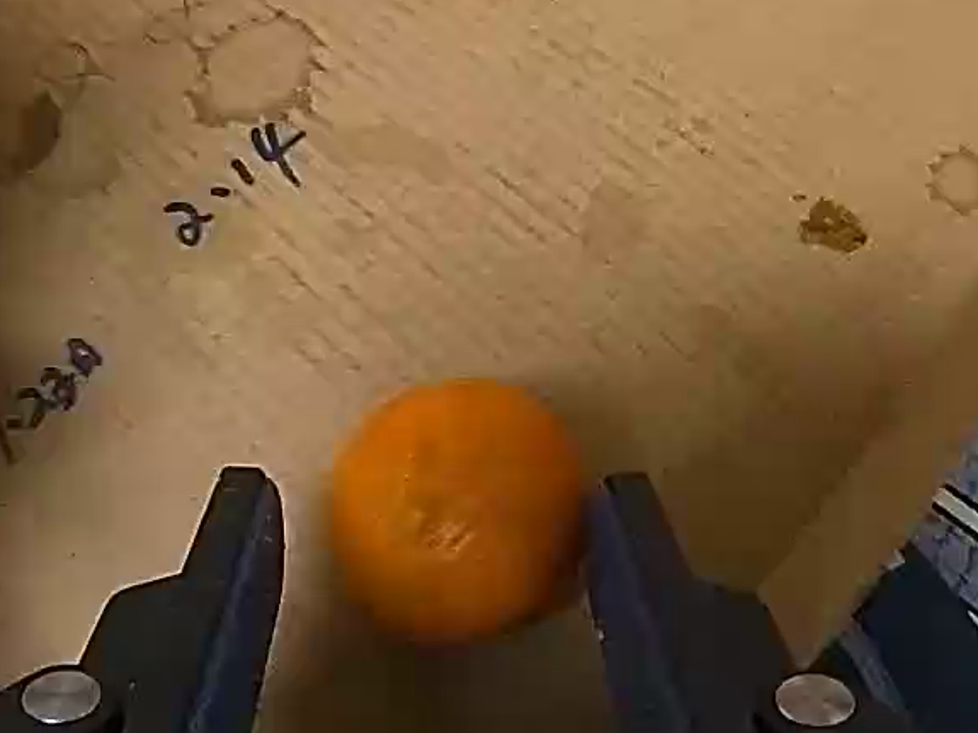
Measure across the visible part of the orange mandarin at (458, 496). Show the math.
True span ~ 3.3 cm
Edge pixels: (458, 380), (458, 645)
Span in pixels = 645 - 380 = 265 px
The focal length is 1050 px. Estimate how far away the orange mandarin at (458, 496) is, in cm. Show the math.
Distance = focal length * true span / span in pixels = 1050 * 3.3 / 265 = 13.1 cm
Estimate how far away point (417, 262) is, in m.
0.166
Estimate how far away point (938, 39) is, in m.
0.185
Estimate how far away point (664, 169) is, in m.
0.172
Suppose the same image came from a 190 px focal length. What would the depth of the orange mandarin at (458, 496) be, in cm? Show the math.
Distance = focal length * true span / span in pixels = 190 * 3.3 / 265 = 2.4 cm
